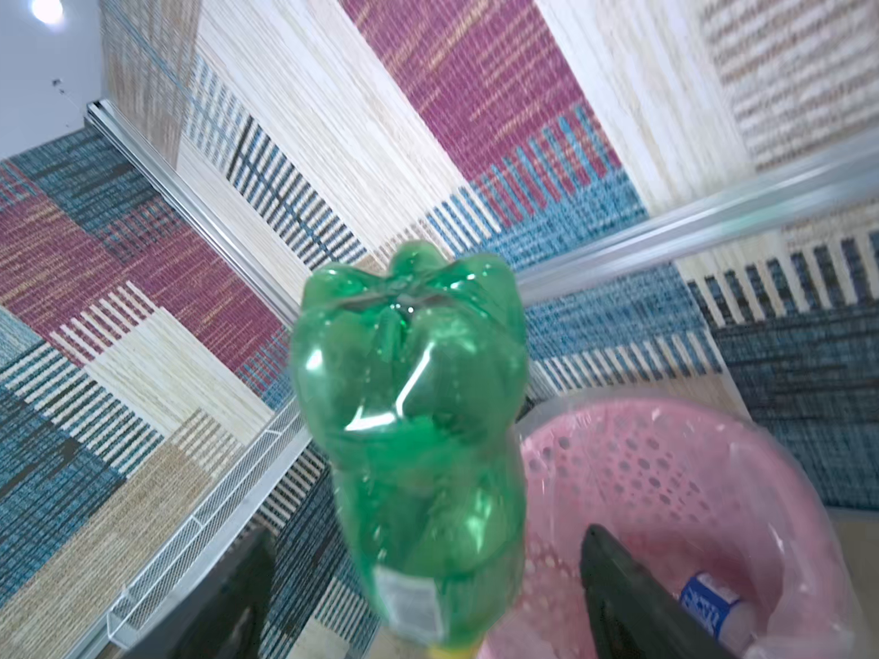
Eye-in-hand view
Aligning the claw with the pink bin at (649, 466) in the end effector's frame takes 23 cm right and 20 cm down.
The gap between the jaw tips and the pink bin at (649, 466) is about 38 cm.
